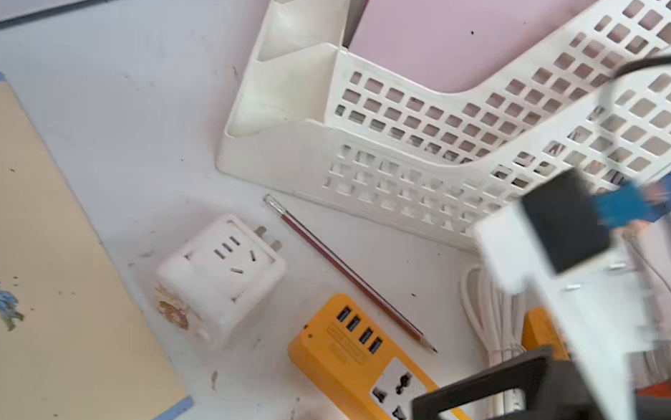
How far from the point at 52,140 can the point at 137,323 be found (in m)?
0.142

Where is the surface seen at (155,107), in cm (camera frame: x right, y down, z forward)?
(-13.9, -7.8, 42.8)

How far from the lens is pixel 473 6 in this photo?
0.355 metres

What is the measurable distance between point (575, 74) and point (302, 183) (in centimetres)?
24.2

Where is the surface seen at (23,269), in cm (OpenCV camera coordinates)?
(-18.1, 3.3, 33.9)

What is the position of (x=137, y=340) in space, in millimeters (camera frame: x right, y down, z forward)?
(-118, 76, 337)

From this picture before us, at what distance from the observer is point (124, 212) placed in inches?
14.84

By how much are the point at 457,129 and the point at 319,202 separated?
14.4cm

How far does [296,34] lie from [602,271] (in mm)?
389

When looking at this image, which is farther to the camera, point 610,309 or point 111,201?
point 111,201

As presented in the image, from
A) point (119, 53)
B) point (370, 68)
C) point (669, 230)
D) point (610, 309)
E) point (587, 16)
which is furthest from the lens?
point (669, 230)

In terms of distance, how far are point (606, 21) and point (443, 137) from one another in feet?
0.579

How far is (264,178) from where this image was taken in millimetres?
414

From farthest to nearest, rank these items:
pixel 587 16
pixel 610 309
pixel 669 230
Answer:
1. pixel 669 230
2. pixel 587 16
3. pixel 610 309

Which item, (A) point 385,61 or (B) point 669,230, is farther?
(B) point 669,230

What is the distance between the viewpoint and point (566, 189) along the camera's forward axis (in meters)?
0.163

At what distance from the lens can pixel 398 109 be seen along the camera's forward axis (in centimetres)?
43.7

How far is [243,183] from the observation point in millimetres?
419

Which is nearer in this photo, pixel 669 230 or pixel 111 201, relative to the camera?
pixel 111 201

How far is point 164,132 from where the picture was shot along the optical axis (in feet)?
1.374

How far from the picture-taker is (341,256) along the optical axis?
16.26 inches

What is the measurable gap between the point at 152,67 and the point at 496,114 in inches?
11.73

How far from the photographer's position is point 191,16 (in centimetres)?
49.0
